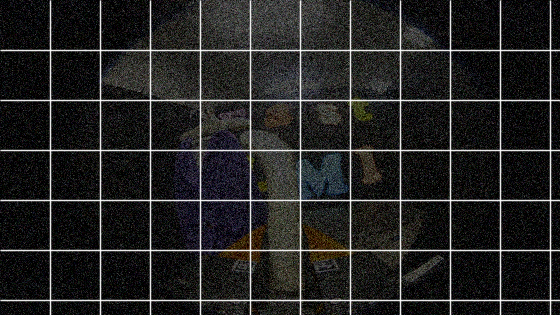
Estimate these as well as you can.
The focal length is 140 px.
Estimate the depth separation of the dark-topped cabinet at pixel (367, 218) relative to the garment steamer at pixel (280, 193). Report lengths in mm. 285 millimeters.
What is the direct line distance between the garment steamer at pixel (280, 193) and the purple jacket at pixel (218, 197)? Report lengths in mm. 390 millimeters.
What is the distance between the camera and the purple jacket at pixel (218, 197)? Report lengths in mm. 435 millimeters.
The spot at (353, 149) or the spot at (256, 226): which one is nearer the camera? The spot at (256, 226).
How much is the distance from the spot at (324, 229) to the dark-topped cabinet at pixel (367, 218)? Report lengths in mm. 164 millimeters.
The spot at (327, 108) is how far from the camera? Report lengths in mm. 1025 millimeters.
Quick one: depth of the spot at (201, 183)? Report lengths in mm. 445 millimeters.
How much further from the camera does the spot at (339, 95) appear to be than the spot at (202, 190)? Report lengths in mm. 611 millimeters.
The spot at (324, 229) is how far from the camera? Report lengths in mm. 411 millimeters.
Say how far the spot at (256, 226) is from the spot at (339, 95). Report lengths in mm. 1229 millimeters.
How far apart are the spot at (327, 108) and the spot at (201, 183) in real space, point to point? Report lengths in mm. 1043 millimeters.
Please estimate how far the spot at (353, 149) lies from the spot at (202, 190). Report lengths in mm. 938 millimeters.
